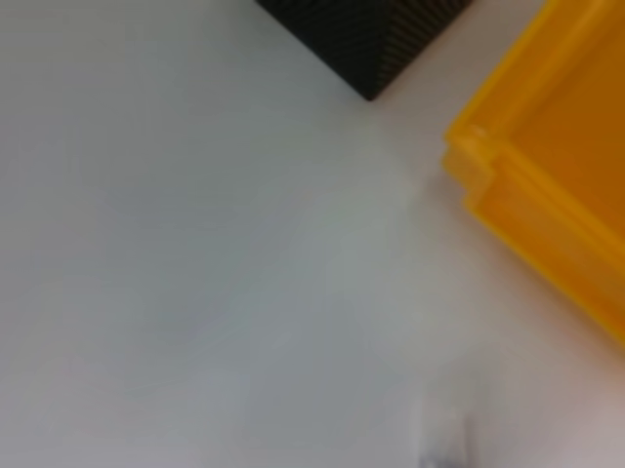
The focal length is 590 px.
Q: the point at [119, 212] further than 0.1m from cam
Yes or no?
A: yes
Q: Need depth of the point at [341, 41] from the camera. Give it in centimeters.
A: It's roughly 19.4cm from the lens.
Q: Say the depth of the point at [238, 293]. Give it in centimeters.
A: About 20.2cm from the camera.
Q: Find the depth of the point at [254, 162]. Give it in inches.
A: Close to 8.3in.
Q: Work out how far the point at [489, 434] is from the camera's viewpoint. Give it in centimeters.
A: Depth: 19.5cm.
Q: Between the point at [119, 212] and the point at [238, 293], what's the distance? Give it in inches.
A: They're about 2.0in apart.
